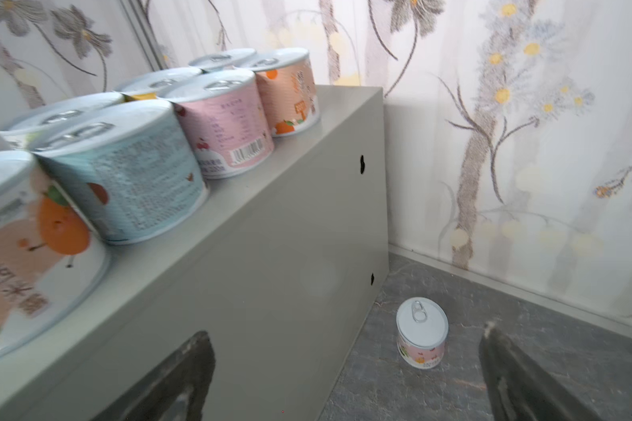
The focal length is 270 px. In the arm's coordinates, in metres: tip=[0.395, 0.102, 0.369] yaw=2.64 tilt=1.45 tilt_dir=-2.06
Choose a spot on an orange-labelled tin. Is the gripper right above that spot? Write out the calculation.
Orange-labelled tin: pixel (281, 67)
Spot straight below the gripper: below the picture
Error right in the picture ≈ -0.049 m
Error up in the picture ≈ 0.207 m
Picture right, in the arm's axes = (cos(yaw), sin(yaw)) = (cos(2.64), sin(2.64)) = (-0.877, 0.481)
Picture up, in the arm's axes = (-sin(yaw), cos(yaw)) = (-0.481, -0.877)
Move = error right * picture right + error up * picture up = -0.049 * (-0.877, 0.481) + 0.207 * (-0.481, -0.877) = (-0.057, -0.205) m
New position = tip + move = (0.395, 0.102) + (-0.057, -0.205) = (0.338, -0.103) m
Length of the move = sqrt((-0.057)^2 + (-0.205)^2) = 0.213 m
Lined up (within 0.02 m)? 0.213 >= 0.02, so no
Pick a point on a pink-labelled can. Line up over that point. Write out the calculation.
Pink-labelled can: pixel (421, 319)
Spot straight below the gripper: below the picture
Error right in the picture ≈ 0.088 m
Error up in the picture ≈ 0.193 m
Picture right, in the arm's axes = (cos(yaw), sin(yaw)) = (cos(2.64), sin(2.64)) = (-0.877, 0.481)
Picture up, in the arm's axes = (-sin(yaw), cos(yaw)) = (-0.481, -0.877)
Move = error right * picture right + error up * picture up = 0.088 * (-0.877, 0.481) + 0.193 * (-0.481, -0.877) = (-0.170, -0.127) m
New position = tip + move = (0.395, 0.102) + (-0.170, -0.127) = (0.225, -0.025) m
Length of the move = sqrt((-0.170)^2 + (-0.127)^2) = 0.212 m
Lined up to begin with (within 0.02 m)? 0.212 >= 0.02, so no
